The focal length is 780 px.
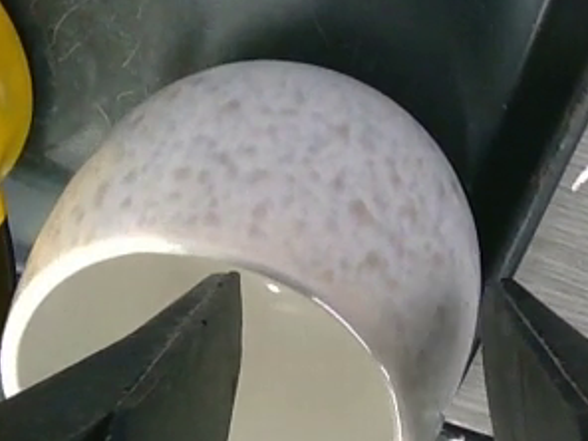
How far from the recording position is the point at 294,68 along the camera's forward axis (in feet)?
0.541

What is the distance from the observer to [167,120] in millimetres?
150

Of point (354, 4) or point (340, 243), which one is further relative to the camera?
point (354, 4)

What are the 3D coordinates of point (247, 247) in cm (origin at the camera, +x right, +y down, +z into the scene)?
(-0.7, 0.4, 12.7)

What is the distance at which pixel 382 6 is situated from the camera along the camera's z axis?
185 mm

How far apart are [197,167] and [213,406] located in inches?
1.60

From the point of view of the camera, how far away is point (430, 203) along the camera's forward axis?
0.152m

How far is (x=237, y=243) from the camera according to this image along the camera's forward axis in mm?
127

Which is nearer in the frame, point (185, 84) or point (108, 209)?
point (108, 209)

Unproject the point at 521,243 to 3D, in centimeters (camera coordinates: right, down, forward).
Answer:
(5.4, 0.5, 18.0)

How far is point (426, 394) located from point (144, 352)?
0.057m

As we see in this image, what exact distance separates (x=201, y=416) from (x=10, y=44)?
13.0 centimetres

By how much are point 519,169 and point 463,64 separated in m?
0.030

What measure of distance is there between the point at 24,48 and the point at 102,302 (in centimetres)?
8.6

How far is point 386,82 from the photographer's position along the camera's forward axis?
194 millimetres

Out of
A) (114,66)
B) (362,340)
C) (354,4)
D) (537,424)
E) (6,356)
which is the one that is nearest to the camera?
(537,424)

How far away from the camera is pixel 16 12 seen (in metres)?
0.211

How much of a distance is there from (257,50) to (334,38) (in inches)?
0.81

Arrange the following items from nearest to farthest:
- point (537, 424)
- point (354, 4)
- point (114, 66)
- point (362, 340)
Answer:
point (537, 424) < point (362, 340) < point (354, 4) < point (114, 66)

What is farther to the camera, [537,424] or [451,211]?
[451,211]

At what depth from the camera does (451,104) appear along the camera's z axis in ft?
0.633

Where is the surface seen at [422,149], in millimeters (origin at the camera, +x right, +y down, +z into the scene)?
(27, -15, 161)

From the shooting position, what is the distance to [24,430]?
0.080m
